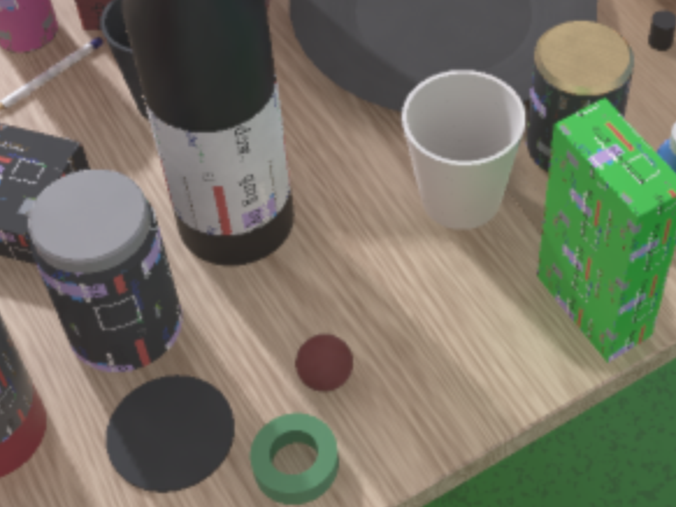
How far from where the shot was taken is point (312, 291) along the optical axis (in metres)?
0.990

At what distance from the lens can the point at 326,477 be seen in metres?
0.886

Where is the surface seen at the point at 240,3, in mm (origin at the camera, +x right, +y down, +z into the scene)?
(-59, -152, 816)

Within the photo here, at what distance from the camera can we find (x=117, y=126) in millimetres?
1089

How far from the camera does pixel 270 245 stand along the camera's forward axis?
100.2 centimetres

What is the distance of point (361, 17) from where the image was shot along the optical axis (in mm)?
1137

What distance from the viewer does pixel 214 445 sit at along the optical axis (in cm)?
92.0

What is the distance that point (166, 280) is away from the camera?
36.14 inches

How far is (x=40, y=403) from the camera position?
3.056 feet
